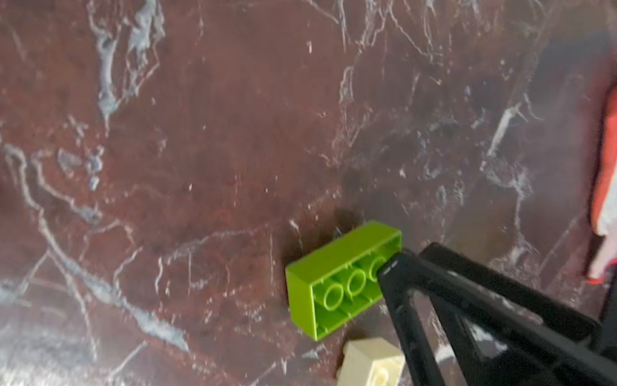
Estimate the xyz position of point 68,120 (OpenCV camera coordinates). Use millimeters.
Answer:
(-83, -24, 126)

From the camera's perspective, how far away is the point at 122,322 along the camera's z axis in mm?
157

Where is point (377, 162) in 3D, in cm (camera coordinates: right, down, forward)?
(3.5, -1.6, 24.3)

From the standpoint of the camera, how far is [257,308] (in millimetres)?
208

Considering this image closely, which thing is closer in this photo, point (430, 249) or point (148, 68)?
point (148, 68)

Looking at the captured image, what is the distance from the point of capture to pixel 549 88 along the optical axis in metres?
0.356

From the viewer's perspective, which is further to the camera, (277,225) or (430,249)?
(430,249)

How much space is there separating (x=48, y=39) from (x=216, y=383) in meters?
0.166

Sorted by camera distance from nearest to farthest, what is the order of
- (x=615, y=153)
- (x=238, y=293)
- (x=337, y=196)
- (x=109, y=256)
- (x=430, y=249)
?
(x=109, y=256) < (x=238, y=293) < (x=337, y=196) < (x=430, y=249) < (x=615, y=153)

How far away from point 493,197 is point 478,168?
3.7 cm

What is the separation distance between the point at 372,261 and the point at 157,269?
11.4cm

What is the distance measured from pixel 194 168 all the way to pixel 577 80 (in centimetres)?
34.3

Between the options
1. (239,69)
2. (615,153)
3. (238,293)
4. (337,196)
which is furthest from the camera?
(615,153)

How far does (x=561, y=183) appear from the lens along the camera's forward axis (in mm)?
418

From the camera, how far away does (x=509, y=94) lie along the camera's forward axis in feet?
1.049

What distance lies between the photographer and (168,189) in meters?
0.158

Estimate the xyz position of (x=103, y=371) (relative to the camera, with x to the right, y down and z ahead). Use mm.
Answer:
(-86, 71, 156)

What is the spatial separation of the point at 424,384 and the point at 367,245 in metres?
0.067

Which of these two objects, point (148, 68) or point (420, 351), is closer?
point (148, 68)

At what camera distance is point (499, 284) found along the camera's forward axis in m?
0.236

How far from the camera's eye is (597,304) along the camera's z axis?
58.9 centimetres

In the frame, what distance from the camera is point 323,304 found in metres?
0.209

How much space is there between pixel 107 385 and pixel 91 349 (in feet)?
0.064
